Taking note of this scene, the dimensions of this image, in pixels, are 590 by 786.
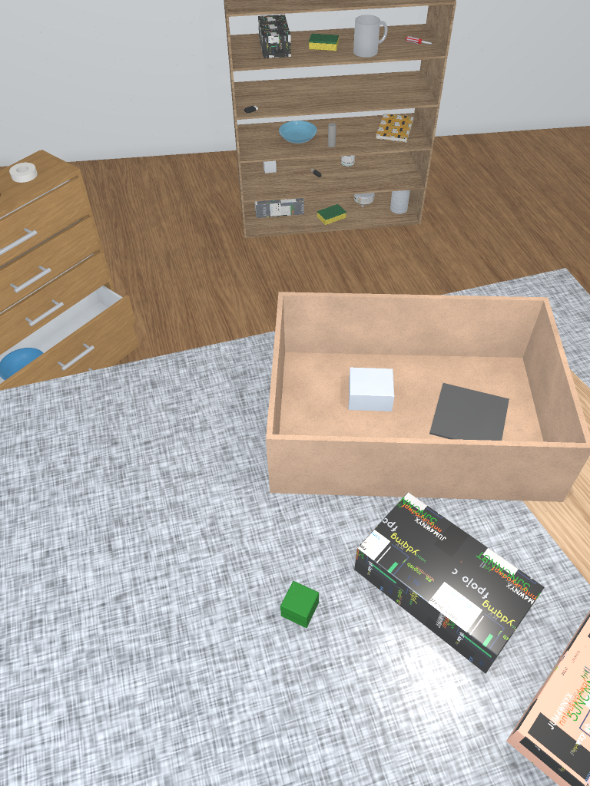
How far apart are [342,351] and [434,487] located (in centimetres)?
27.9

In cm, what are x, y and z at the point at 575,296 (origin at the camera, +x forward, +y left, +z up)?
(111.1, -47.2, 16.2)

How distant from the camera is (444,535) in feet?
2.503

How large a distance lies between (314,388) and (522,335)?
0.317 metres

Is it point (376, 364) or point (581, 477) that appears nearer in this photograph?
point (581, 477)

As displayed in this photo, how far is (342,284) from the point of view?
8.059 feet

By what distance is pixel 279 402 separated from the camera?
90.7 cm

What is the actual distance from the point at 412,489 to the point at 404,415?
0.441ft

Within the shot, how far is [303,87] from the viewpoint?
7.873 feet

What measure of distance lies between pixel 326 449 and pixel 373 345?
27.5 cm

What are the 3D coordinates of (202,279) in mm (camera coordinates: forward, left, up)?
(2481, 347, 425)

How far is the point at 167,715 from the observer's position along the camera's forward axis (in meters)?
0.695

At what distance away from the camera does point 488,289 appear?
112.4 cm

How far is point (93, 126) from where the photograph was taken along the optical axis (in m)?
2.911

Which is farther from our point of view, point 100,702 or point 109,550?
point 109,550

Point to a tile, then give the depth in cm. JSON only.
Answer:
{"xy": [469, 414], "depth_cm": 94.1}

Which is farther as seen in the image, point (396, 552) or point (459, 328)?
point (459, 328)

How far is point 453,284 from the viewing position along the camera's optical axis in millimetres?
2450
